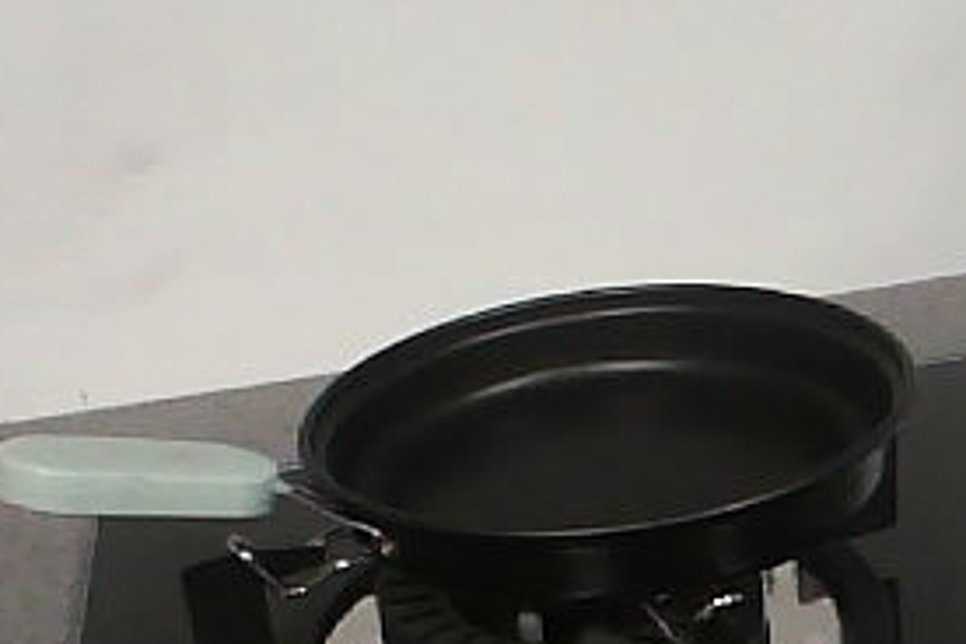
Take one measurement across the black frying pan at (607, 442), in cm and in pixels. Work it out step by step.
True span: about 21.3 cm
Opposite edges: (38, 507), (901, 411)
Span in pixels = sqrt((901 - 38)^2 + (507 - 411)^2) = 868 px
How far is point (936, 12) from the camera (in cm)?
72.3
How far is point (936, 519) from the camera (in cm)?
56.6
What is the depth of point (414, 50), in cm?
68.8
